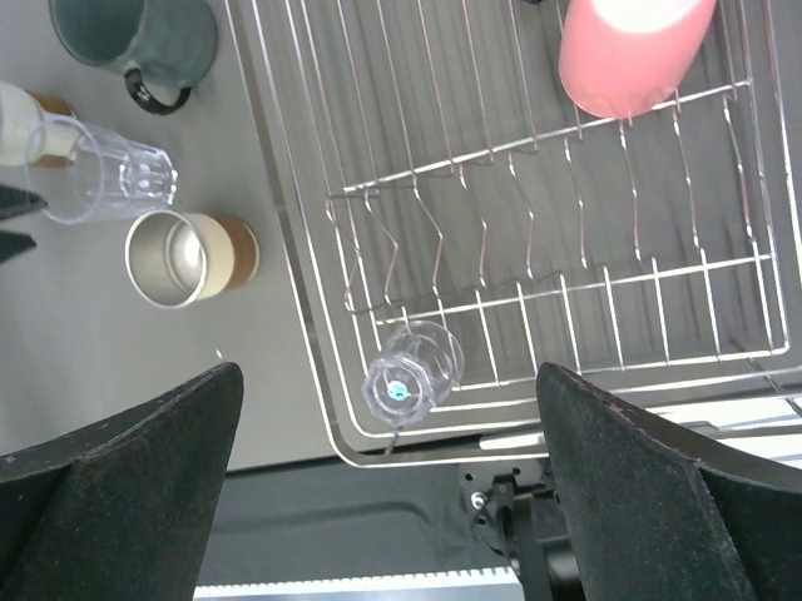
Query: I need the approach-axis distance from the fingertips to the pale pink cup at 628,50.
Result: Approx. 0.162m
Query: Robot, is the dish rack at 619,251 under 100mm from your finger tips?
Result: No
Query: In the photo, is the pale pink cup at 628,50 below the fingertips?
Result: No
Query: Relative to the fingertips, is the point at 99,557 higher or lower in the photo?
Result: Lower
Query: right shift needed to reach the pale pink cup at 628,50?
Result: Yes
